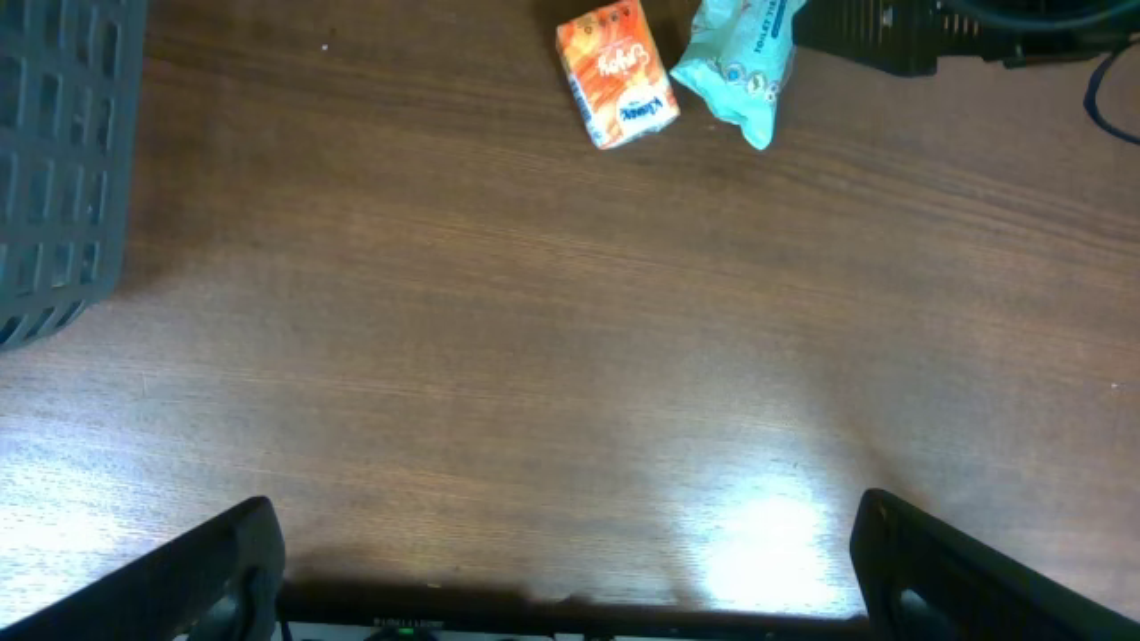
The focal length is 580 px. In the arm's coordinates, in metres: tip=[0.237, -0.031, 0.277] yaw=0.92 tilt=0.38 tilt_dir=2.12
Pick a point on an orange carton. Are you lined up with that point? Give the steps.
Orange carton: at (608, 50)
Going straight down, the gripper lands at: (505, 328)
Gap right in the image ~ 0.059 m
Gap up in the image ~ 0.168 m
Image right, in the arm's axes = (cos(yaw), sin(yaw)) = (cos(0.92), sin(0.92)) = (0.606, 0.796)
Image up, in the arm's axes = (-sin(yaw), cos(yaw)) = (-0.796, 0.606)
Move = gap right * image right + gap up * image up = 0.059 * (0.606, 0.796) + 0.168 * (-0.796, 0.606) = (-0.098, 0.149) m
Target = tip + move = (0.237, -0.031) + (-0.098, 0.149) = (0.139, 0.118) m
Distance to move = sqrt((-0.098)**2 + 0.149**2) = 0.178 m
Lined up (within 0.02 m)? 0.178 >= 0.02, so no
